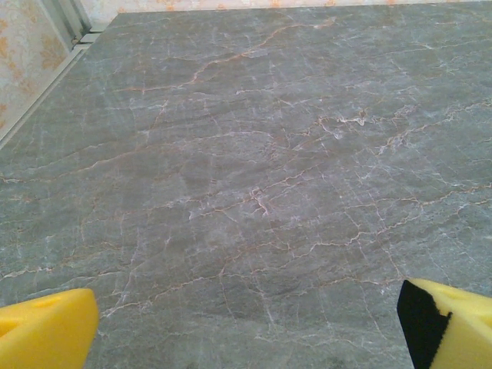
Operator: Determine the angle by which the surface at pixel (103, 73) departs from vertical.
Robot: 90 deg
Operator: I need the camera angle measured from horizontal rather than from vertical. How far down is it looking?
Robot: 51 deg
